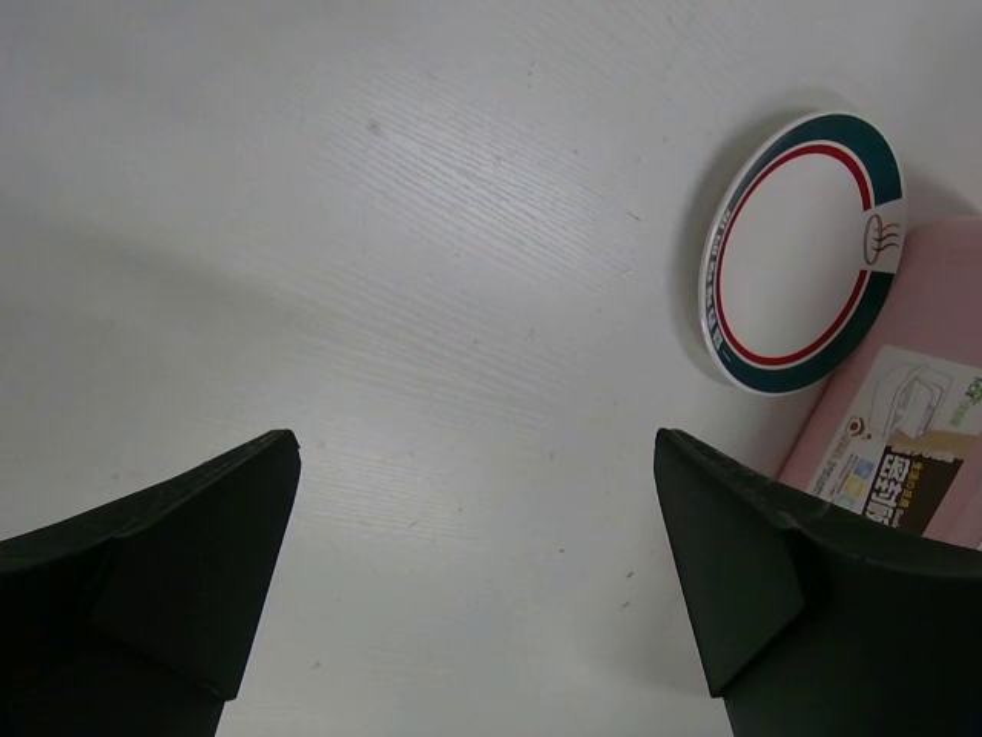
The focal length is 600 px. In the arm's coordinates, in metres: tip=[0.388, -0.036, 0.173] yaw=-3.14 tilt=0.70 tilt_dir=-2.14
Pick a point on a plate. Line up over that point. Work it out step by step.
Plate: at (806, 234)
Spot straight below the gripper: (347, 321)
Error right in the image ≈ 0.294 m
Error up in the image ≈ 0.030 m
Image right, in the arm's axes = (cos(yaw), sin(yaw)) = (cos(-3.14), sin(-3.14)) = (-1.000, -0.002)
Image up, in the arm's axes = (-sin(yaw), cos(yaw)) = (0.002, -1.000)
Move = error right × image right + error up × image up = 0.294 × (-1.000, -0.002) + 0.030 × (0.002, -1.000) = (-0.294, -0.031) m
Goal = tip + move = (0.388, -0.036) + (-0.294, -0.031) = (0.094, -0.067) m
Length of the move = √((-0.294)² + (-0.031)²) = 0.296 m
Already lined up (within 0.02 m)? 0.296 ≥ 0.02, so no
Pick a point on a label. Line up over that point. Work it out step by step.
Label: at (909, 433)
Spot straight below the gripper: (347, 321)
Error right in the image ≈ 0.333 m
Error up in the image ≈ -0.092 m
Image right, in the arm's axes = (cos(yaw), sin(yaw)) = (cos(-3.14), sin(-3.14)) = (-1.000, -0.002)
Image up, in the arm's axes = (-sin(yaw), cos(yaw)) = (0.002, -1.000)
Move = error right × image right + error up × image up = 0.333 × (-1.000, -0.002) + (-0.092) × (0.002, -1.000) = (-0.333, 0.091) m
Goal = tip + move = (0.388, -0.036) + (-0.333, 0.091) = (0.055, 0.055) m
Length of the move = √((-0.333)² + 0.091²) = 0.345 m
Already lined up (within 0.02 m)? 0.345 ≥ 0.02, so no
